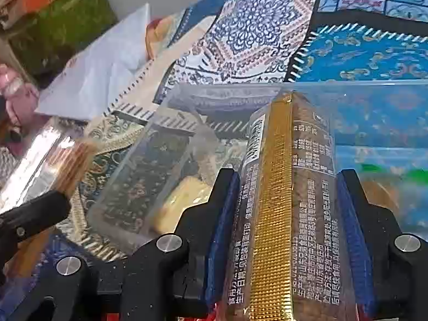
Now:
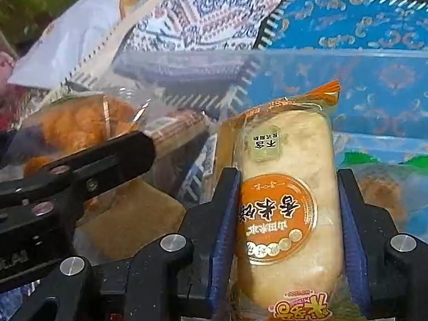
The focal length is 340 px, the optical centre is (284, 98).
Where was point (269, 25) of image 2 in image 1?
[296, 61]
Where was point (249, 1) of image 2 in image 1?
[276, 40]
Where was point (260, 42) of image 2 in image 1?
[290, 76]
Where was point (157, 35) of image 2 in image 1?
[196, 70]
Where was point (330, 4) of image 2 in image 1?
[347, 41]
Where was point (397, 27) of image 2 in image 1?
[403, 59]
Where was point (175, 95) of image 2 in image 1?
[218, 122]
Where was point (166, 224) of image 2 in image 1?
hidden
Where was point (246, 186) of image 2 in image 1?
moved
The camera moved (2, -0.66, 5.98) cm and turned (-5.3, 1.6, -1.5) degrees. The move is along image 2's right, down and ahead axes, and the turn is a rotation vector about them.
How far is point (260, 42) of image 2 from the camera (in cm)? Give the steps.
Match in image 1: (290, 76)
Lens distortion: small
With the camera's turn undone = (290, 76) rotated by (5.3, -1.6, 1.5) degrees = (282, 44)
Disparity in x = 282 - 260 = 22 px
Pixels from centre = 282 - 284 = -2 px
Depth = (focal length * move right - pixels from centre * move ahead) / disparity = (340 * 2 - (-2) * 5.98) / 22 = (680 - (-11.96)) / 22 = 691.96 / 22 = 31.5 cm
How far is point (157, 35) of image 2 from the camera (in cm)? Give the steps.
Match in image 1: (196, 70)
Lens distortion: too large to triangulate
Depth by eye ≈ 36.7 cm
